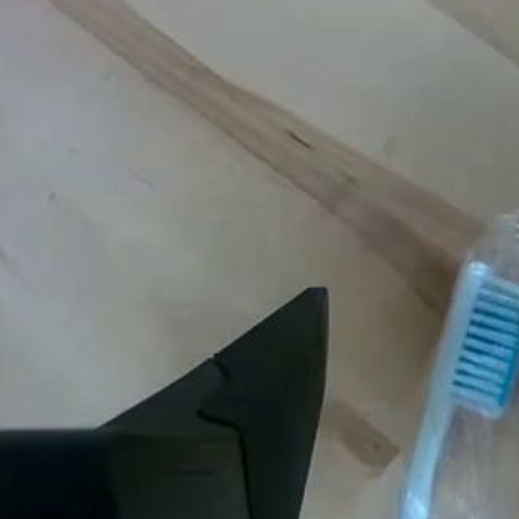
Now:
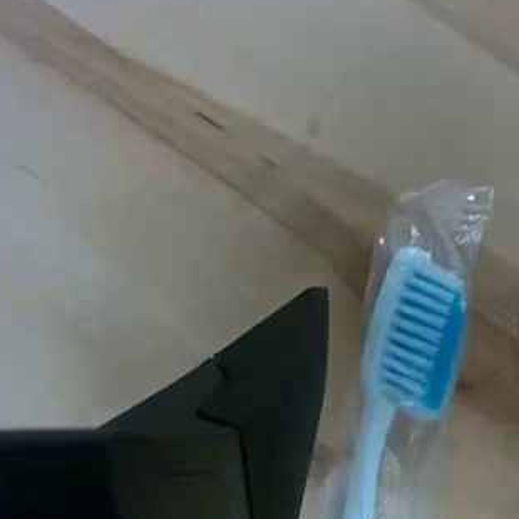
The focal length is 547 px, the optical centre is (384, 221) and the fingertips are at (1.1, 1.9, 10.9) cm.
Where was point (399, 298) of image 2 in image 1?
[472, 306]
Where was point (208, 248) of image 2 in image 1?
[289, 251]
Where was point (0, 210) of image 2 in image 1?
[113, 209]
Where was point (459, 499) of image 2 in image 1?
out of view
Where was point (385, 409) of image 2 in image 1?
[450, 407]
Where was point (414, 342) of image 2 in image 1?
[486, 346]
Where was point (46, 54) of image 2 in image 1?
[160, 78]
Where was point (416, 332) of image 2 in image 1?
[488, 337]
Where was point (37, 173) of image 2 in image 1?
[145, 179]
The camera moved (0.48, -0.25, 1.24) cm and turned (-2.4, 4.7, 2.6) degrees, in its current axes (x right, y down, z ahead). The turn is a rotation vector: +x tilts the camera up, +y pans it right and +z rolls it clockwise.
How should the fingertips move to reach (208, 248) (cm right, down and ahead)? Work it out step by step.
Match in image 1: (289, 251)
Lens distortion: small
Corrected for the turn = (289, 251) rotated by (2.4, -4.7, -2.6) degrees = (243, 234)
Parallax in x = 243 - 208 = 35 px
Pixels from centre = 243 - 384 = -141 px
Depth = (focal length · move right - pixels from centre · move ahead) / parallax = (547 · 0.48 - (-141) · 1.24) / 35 = (262.56 - (-174.84)) / 35 = 437.4 / 35 = 12.5 cm
Right of the camera = (x - centre x) · depth / focal length = (208 - 384) · 12.5 / 547 = -4.0 cm
Down from the camera = (y - centre y) · depth / focal length = (248 - 221) · 12.5 / 547 = 0.6 cm
From the fingertips = (right, down, depth) - fingertips = (-4.0, 0.6, 12.5) - (1.1, 1.9, 10.9) = (-5.1, -1.3, 1.6) cm
Between the fingers? no
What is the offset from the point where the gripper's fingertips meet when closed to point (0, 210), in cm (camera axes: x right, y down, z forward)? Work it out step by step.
Match in image 1: (113, 209)
Lens distortion: small
Corrected for the turn = (113, 209) rotated by (2.4, -4.7, -2.6) degrees = (53, 199)
Parallax in x = 53 - 0 = 53 px
Pixels from centre = 53 - 384 = -331 px
Depth = (focal length · move right - pixels from centre · move ahead) / parallax = (547 · 0.48 - (-331) · 1.24) / 53 = (262.56 - (-410.44)) / 53 = 673 / 53 = 12.7 cm
Right of the camera = (x - centre x) · depth / focal length = (0 - 384) · 12.7 / 547 = -8.9 cm
Down from the camera = (y - centre y) · depth / focal length = (210 - 221) · 12.7 / 547 = -0.3 cm
From the fingertips = (right, down, depth) - fingertips = (-8.9, -0.3, 12.7) - (1.1, 1.9, 10.9) = (-10.0, -2.2, 1.8) cm
Between the fingers? no
